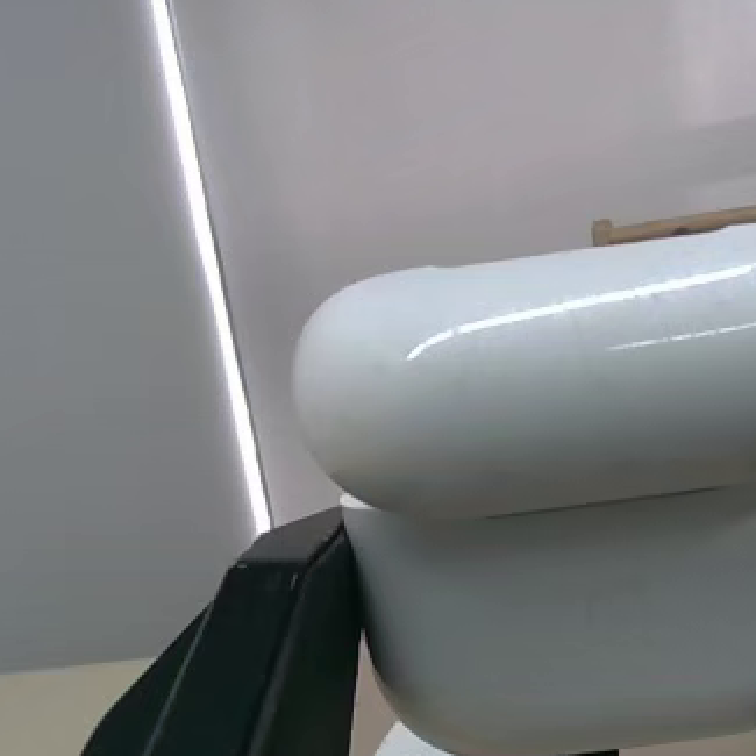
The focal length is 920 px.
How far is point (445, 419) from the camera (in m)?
0.074
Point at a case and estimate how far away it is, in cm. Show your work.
Location: (594, 515)
Edge pixels: (580, 250), (643, 746)
Size in pixels = √((643 - 580)² + (746 - 250)²) = 500 px
Real size ≈ 5.0 cm
Distance = focal length · real size / size in pixels = 920 · 5.0 / 500 = 9.2 cm
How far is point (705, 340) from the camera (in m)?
0.073
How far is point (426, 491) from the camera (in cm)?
7.8
